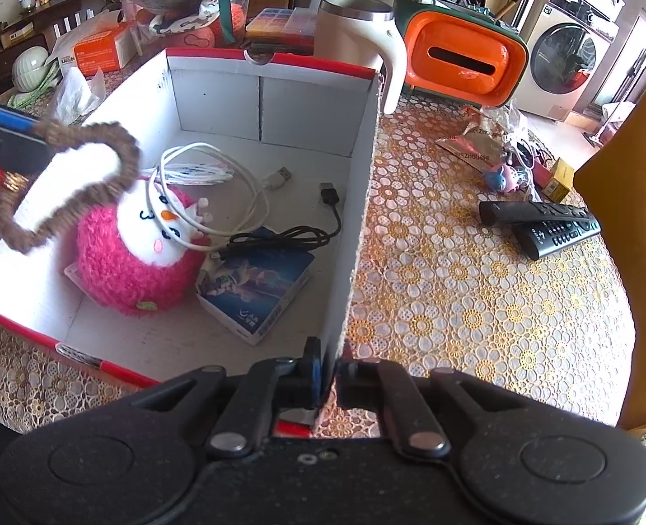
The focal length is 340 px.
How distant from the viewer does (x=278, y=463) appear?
0.167ft

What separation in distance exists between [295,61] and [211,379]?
26.7 centimetres

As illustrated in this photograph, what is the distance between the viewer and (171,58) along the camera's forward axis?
25.5 centimetres

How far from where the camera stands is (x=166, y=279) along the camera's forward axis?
19.7 centimetres

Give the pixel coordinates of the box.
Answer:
[358,211]

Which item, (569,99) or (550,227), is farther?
(569,99)

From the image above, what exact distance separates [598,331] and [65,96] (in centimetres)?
77.6

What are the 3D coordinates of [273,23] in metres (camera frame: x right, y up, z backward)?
(-0.083, 0.391, -0.445)

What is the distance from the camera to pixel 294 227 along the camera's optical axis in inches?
11.27

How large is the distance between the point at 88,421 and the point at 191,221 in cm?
16.9

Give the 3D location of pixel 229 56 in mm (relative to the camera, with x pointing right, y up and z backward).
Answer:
(-85, 185, -253)

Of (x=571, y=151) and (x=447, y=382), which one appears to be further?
(x=571, y=151)

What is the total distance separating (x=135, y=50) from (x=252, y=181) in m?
0.419

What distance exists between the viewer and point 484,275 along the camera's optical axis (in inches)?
11.35

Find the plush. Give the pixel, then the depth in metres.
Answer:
(137,251), 0.183 metres

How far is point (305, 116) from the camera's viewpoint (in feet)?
0.988

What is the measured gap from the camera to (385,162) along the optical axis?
1.145 feet

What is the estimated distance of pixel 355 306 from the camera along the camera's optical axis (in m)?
0.259
